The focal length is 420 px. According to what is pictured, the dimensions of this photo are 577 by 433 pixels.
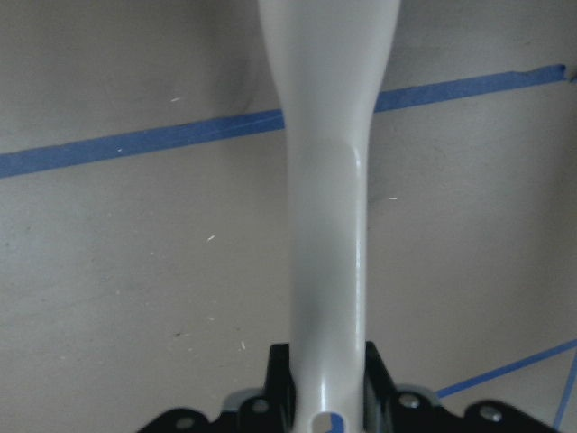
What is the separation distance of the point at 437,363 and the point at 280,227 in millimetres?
181

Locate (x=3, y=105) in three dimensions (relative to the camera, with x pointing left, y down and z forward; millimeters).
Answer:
(113, -44, 165)

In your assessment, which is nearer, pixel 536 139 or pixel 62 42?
pixel 62 42

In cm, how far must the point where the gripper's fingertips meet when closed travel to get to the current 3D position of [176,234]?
9.8

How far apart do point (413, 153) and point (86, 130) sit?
6.52 inches

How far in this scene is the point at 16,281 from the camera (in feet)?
0.636

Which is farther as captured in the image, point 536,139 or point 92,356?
point 536,139

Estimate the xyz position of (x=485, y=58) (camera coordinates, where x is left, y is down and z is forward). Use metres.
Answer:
(-0.105, -0.086, 0.224)

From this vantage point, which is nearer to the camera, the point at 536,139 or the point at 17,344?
the point at 17,344

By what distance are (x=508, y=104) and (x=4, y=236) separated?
269 mm

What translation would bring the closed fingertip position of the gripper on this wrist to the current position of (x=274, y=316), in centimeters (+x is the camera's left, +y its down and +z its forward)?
(2.1, 0.1, 8.9)

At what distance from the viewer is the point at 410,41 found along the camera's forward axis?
8.14 inches

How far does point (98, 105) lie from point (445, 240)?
0.695ft

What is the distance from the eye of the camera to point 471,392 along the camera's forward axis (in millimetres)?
348

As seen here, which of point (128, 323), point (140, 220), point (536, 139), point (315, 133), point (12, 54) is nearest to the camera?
point (315, 133)

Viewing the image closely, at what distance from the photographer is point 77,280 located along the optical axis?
20.3 cm

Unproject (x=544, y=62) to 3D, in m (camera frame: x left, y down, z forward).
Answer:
(-0.145, -0.088, 0.237)

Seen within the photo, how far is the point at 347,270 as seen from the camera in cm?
12.2

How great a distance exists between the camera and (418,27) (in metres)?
0.205

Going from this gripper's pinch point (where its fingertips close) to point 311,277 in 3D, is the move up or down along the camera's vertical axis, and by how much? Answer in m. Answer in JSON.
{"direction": "up", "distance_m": 0.040}

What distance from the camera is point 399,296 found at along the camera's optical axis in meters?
0.276

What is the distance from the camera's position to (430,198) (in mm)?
250

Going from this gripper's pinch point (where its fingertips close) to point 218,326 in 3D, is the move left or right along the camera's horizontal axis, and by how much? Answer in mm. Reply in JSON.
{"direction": "left", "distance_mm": 53}

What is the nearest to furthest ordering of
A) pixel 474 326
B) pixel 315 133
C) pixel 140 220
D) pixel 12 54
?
pixel 315 133 < pixel 12 54 < pixel 140 220 < pixel 474 326

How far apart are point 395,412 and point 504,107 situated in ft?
0.654

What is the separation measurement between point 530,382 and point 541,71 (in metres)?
0.274

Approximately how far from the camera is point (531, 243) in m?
0.296
